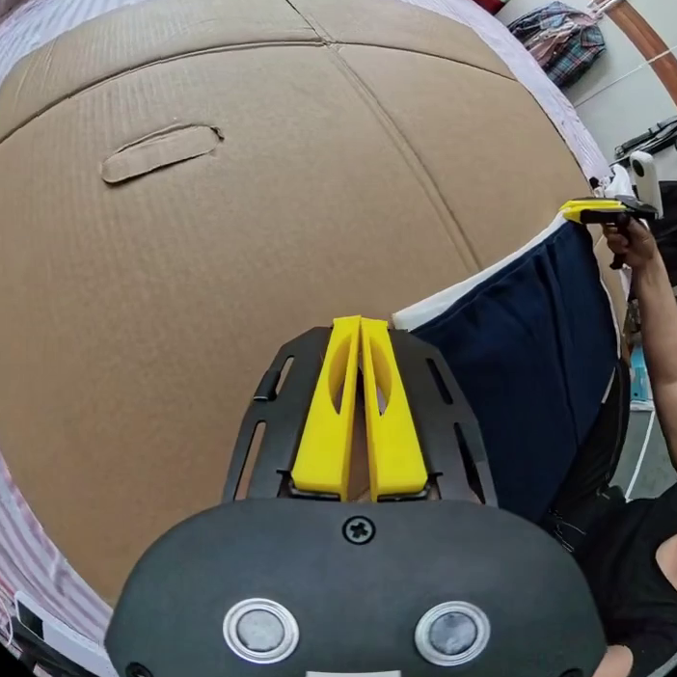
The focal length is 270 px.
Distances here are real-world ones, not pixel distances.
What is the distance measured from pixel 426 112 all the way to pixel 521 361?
20.36 inches

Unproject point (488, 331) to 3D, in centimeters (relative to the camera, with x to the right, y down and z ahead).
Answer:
(21.5, -0.8, 35.4)

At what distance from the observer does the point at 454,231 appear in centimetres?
39.6

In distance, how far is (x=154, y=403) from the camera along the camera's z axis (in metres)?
0.238

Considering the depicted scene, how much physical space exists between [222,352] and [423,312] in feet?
0.777

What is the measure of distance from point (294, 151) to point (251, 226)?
0.134 meters

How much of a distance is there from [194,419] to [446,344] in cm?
29.6

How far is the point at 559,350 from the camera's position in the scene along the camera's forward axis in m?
0.445

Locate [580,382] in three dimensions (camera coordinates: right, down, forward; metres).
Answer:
(0.572, 0.115, 0.487)

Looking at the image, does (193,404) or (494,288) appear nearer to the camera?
(193,404)

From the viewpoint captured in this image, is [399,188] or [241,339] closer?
[241,339]

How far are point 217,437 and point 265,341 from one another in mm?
113

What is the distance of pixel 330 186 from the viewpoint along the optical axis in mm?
328

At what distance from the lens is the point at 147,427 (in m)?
0.232

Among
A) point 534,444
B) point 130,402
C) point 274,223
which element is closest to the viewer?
point 130,402

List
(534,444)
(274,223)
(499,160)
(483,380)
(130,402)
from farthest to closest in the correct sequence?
(499,160), (534,444), (483,380), (274,223), (130,402)

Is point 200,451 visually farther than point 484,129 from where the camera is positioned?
No

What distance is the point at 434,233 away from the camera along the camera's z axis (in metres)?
0.380

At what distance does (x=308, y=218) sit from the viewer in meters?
0.313

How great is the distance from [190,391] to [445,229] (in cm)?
41.6

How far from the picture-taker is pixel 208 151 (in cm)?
27.5

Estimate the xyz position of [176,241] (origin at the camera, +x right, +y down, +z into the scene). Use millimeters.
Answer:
(-180, -104, 259)

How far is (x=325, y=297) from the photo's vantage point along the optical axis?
311 millimetres
